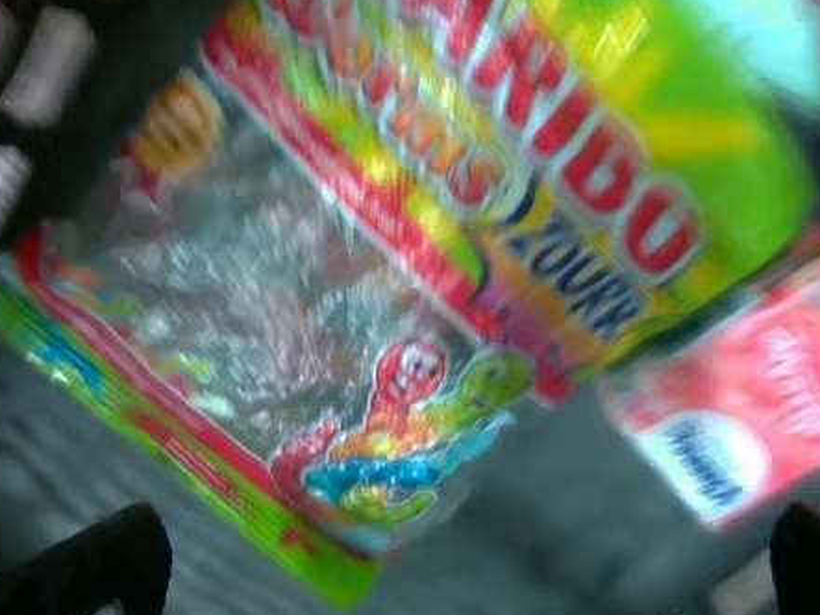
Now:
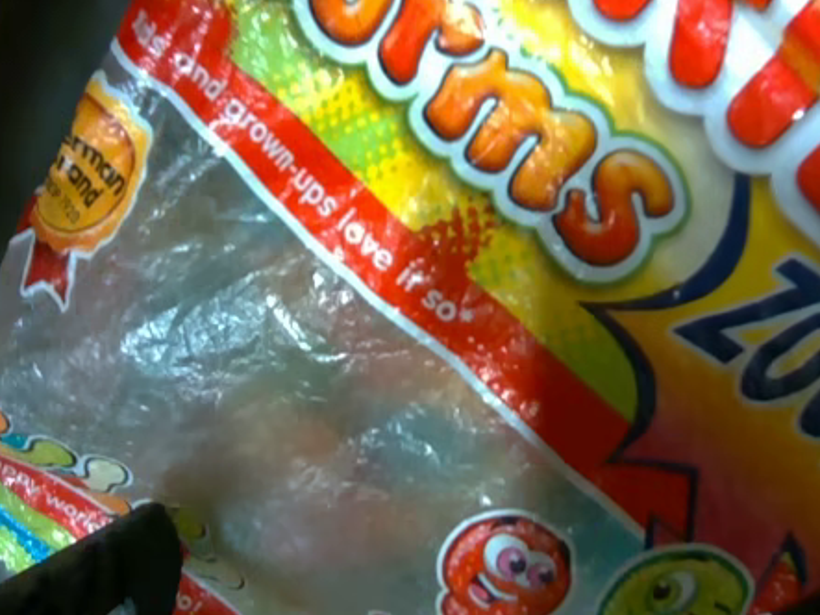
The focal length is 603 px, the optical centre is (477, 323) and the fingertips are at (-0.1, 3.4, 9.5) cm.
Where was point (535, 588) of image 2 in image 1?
[426, 378]
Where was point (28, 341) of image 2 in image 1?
[127, 229]
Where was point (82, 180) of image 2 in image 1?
[170, 132]
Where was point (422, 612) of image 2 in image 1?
[358, 405]
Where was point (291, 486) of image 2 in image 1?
[286, 329]
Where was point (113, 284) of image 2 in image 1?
[190, 198]
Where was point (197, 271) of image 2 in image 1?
[246, 194]
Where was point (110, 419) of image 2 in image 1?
[174, 284]
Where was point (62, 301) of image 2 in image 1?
[153, 204]
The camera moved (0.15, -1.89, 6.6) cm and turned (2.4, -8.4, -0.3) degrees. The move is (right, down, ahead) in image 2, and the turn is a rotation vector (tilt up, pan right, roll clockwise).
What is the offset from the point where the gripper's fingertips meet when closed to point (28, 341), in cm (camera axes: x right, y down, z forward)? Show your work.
In image 1: (127, 229)
Lens distortion: small
With the camera's turn undone = (127, 229) rotated by (-2.4, 8.4, 0.3) degrees = (239, 259)
Parallax in x = 239 - 28 = 211 px
Pixels from centre = 239 - 477 = -238 px
Depth = (focal length × move right - pixels from centre × move ahead) / parallax = (603 × 0.15 - (-238) × 6.6) / 211 = (90.45 - (-1570.8)) / 211 = 1661.25 / 211 = 7.9 cm
Right of the camera = (x - centre x) × depth / focal length = (28 - 477) × 7.9 / 603 = -5.9 cm
Down from the camera = (y - centre y) × depth / focal length = (341 - 323) × 7.9 / 603 = 0.2 cm
Offset = (right, down, depth) - fingertips = (-5.9, 0.2, 7.9) - (-0.1, 3.4, 9.5) = (-5.8, -3.2, -1.6) cm
Between the fingers? no
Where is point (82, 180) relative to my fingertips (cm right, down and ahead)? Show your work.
In image 1: (170, 132)
Lens distortion: small
With the camera's turn undone = (170, 132) rotated by (-2.4, 8.4, 0.3) degrees = (278, 169)
Parallax in x = 278 - 82 = 196 px
Pixels from centre = 278 - 477 = -199 px
Depth = (focal length × move right - pixels from centre × move ahead) / parallax = (603 × 0.15 - (-199) × 6.6) / 196 = (90.45 - (-1313.4)) / 196 = 1403.85 / 196 = 7.2 cm
Right of the camera = (x - centre x) × depth / focal length = (82 - 477) × 7.2 / 603 = -4.7 cm
Down from the camera = (y - centre y) × depth / focal length = (180 - 323) × 7.2 / 603 = -1.7 cm
Offset = (right, down, depth) - fingertips = (-4.7, -1.7, 7.2) - (-0.1, 3.4, 9.5) = (-4.6, -5.1, -2.3) cm
Between the fingers? no
